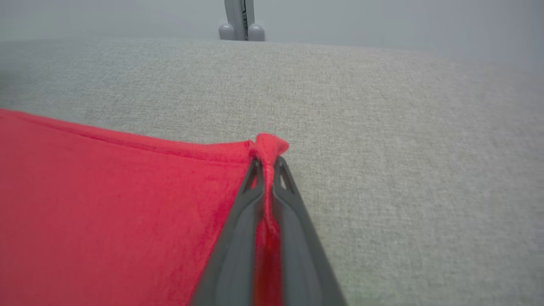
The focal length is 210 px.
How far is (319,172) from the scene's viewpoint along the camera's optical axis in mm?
133

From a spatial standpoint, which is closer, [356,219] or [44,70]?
[356,219]

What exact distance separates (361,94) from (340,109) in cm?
2.9

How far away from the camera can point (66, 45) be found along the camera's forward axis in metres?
0.24

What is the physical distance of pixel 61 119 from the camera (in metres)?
0.16

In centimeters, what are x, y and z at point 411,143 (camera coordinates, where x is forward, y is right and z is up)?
(14.7, 10.1, 0.5)

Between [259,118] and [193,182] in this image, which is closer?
[193,182]

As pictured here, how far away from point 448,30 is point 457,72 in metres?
0.34

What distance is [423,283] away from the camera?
0.10 meters

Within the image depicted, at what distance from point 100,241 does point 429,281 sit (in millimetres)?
176

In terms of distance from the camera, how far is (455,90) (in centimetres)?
18.3

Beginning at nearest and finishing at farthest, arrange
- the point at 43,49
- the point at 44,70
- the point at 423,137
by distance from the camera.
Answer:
the point at 423,137, the point at 44,70, the point at 43,49

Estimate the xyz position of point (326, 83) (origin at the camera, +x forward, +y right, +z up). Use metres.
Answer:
(0.186, 0.050, 0.060)

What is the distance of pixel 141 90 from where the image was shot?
0.18 metres

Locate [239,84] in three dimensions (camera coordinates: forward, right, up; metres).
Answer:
(0.184, -0.028, 0.058)

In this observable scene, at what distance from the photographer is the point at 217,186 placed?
0.12 m

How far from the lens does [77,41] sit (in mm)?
247

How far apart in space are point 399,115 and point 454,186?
63 millimetres

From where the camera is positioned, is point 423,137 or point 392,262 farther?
point 423,137

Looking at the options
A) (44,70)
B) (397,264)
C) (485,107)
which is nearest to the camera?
(397,264)

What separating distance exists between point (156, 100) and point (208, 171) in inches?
3.47

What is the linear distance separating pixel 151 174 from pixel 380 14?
0.52 m

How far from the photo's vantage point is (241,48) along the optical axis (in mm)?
228
